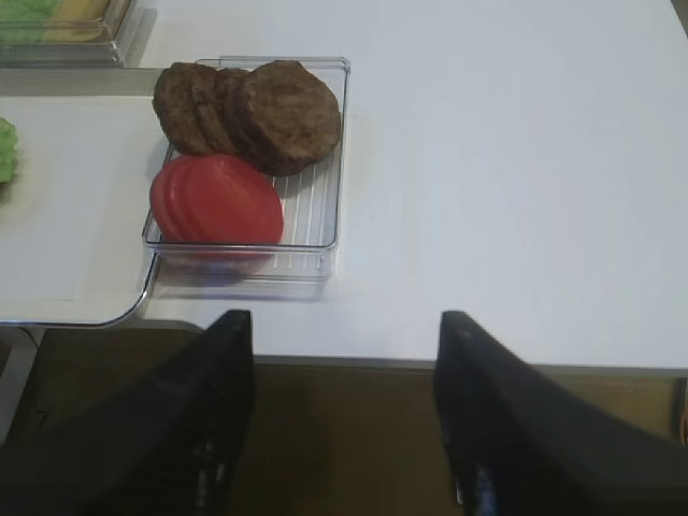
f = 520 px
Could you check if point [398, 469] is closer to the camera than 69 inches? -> yep
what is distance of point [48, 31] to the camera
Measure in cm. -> 46.5
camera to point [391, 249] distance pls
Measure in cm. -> 40.4
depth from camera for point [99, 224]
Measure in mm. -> 421
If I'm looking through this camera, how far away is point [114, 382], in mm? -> 1142
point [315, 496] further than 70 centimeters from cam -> yep
